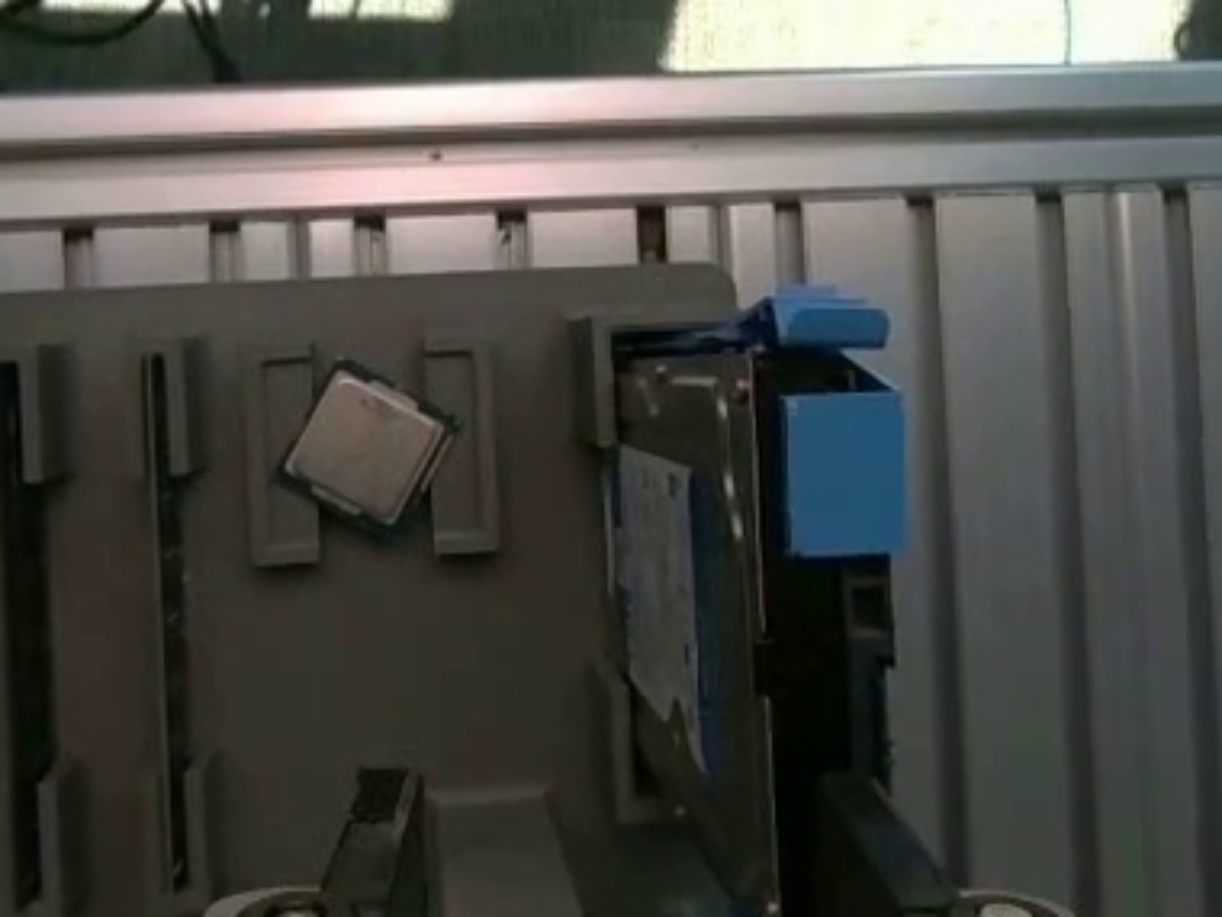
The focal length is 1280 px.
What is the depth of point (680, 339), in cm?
29.0
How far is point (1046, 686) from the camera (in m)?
0.370
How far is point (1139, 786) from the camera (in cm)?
37.2
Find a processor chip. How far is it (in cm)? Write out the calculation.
Pixel: (368, 452)
Opposite edges: (335, 509), (400, 391)
Size in pixels = √((400 − 335)² + (509 − 391)²) = 135 px
True size ≈ 3.5 cm
Distance = focal length × true size ÷ size in pixels = 1280 × 3.5 ÷ 135 = 33.2 cm
